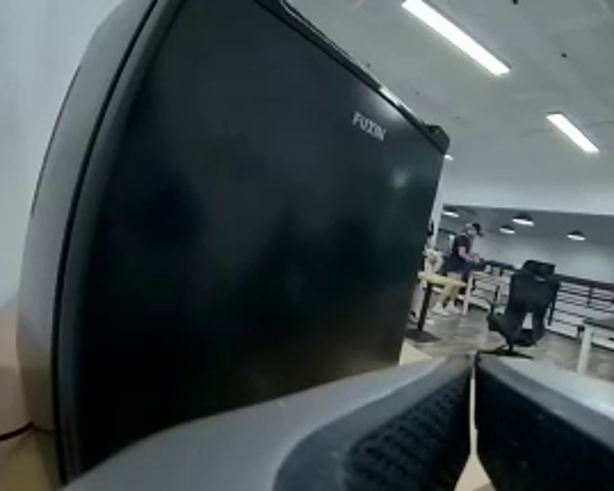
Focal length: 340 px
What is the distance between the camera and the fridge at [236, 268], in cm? Roughly 29.3 centimeters.
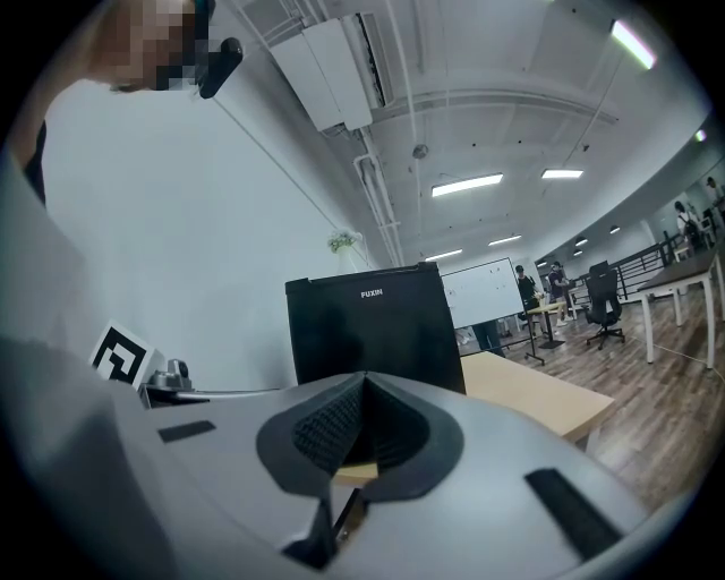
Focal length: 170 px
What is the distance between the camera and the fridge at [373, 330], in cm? Roughly 39.2 centimeters.
